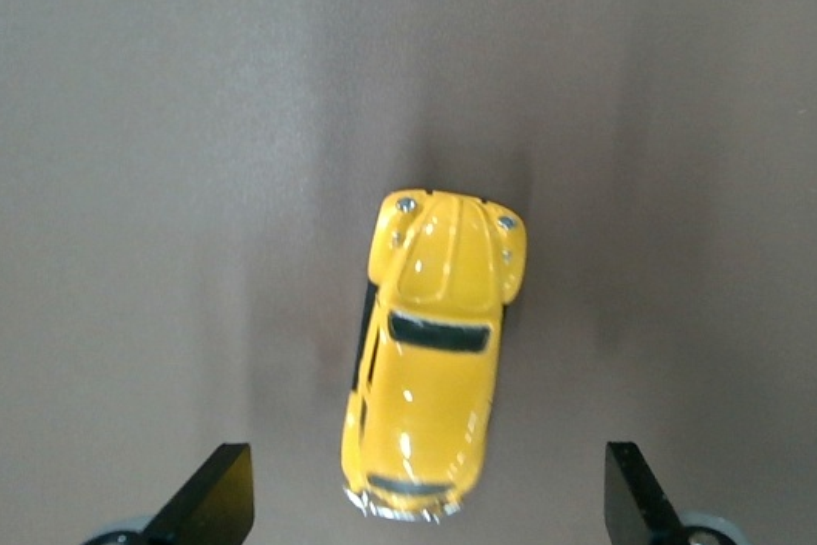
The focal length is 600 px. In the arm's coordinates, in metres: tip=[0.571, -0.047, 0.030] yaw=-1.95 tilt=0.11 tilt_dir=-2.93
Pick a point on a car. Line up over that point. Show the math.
Car: at (428, 357)
Where the gripper would land: (430, 437)
Gap right in the image ≈ 0.001 m
Gap up in the image ≈ 0.025 m
Image right, in the arm's axes = (cos(yaw), sin(yaw)) = (cos(-1.95), sin(-1.95)) = (-0.370, -0.929)
Image up, in the arm's axes = (-sin(yaw), cos(yaw)) = (0.929, -0.370)
Move = gap right × image right + gap up × image up = 0.001 × (-0.370, -0.929) + 0.025 × (0.929, -0.370) = (0.023, -0.010) m
New position = tip + move = (0.571, -0.047) + (0.023, -0.010) = (0.594, -0.057) m
Length of the move = √(0.023² + (-0.010)²) = 0.025 m
Lined up before the move (within 0.02 m)? 0.025 ≥ 0.02, so no
